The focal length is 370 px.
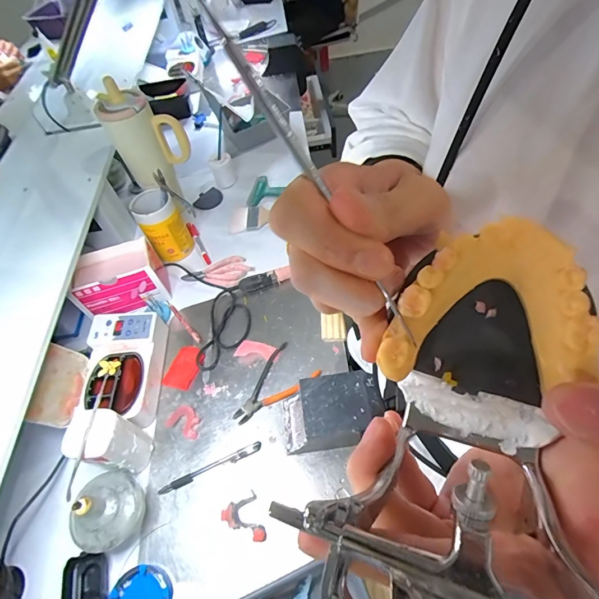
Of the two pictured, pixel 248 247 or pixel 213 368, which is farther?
pixel 248 247

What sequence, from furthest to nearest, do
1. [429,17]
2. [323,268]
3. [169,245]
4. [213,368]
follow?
[169,245] → [213,368] → [429,17] → [323,268]

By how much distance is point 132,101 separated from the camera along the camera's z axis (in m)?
0.676

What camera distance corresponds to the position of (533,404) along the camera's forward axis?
0.439 feet

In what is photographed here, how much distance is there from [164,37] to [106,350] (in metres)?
1.266

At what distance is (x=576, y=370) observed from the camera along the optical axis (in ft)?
0.389

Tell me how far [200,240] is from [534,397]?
76.4cm

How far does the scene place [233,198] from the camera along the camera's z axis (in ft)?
2.921

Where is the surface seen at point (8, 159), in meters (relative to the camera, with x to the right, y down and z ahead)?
(-0.545, -0.263, 0.690)

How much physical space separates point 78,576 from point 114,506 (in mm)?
102

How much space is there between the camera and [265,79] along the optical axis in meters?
1.178

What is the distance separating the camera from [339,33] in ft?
6.493

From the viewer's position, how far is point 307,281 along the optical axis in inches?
5.56

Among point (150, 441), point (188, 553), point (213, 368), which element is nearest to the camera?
point (188, 553)

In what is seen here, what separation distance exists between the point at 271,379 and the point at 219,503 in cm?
19.4

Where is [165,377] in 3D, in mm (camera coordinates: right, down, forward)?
(-233, 135, 638)

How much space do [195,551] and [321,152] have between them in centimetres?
111.0

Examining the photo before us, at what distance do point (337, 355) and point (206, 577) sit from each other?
1.180 feet

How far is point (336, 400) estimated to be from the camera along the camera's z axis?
505 mm

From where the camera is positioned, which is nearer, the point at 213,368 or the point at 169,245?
the point at 213,368

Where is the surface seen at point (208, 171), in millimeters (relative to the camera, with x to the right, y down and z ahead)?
(-234, -328, 946)

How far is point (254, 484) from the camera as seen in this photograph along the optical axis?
52.8 cm
